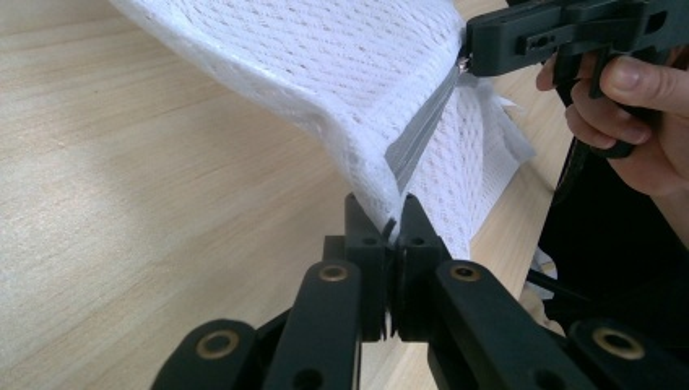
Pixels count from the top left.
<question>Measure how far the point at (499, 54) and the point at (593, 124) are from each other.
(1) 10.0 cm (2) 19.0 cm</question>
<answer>1</answer>
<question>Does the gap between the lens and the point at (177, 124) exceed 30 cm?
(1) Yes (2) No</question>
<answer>2</answer>
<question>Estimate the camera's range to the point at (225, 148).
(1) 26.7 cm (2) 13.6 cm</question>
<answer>2</answer>
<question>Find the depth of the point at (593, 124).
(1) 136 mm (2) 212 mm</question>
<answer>2</answer>
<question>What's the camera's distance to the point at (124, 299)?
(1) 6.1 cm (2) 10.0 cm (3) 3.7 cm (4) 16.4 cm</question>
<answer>2</answer>
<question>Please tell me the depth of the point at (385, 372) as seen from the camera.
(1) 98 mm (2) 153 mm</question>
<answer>2</answer>
